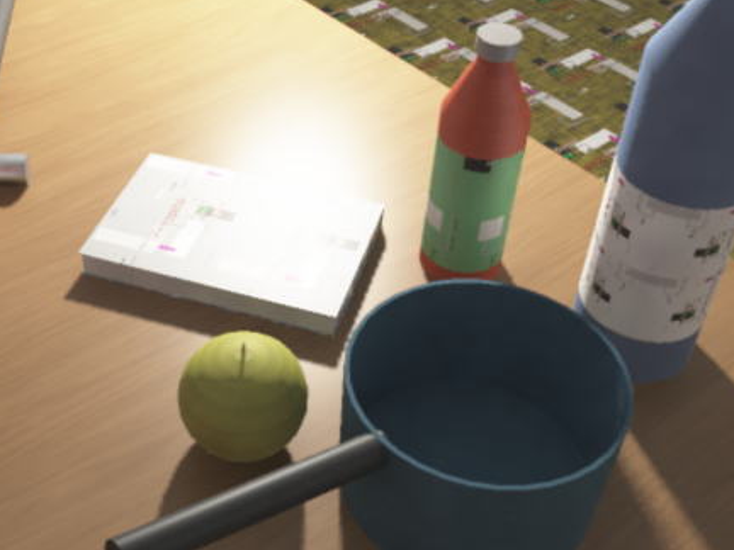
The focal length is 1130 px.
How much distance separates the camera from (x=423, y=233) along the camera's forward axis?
0.876 m

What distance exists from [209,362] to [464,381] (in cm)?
19.4

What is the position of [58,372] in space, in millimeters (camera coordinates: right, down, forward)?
(-215, 68, 776)

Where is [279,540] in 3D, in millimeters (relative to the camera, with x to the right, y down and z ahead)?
(-53, 163, 688)

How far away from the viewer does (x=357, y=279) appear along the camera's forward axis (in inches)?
34.37

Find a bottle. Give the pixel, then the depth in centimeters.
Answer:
[476, 162], 80.0 centimeters

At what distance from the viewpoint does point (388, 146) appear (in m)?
1.011

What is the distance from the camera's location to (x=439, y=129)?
0.814 metres

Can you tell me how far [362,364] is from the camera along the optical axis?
0.727m

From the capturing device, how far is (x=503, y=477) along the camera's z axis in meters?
0.736

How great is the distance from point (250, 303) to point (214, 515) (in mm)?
285

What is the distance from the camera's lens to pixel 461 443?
0.754 meters

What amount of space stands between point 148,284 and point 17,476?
193 millimetres

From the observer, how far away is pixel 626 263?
759 mm
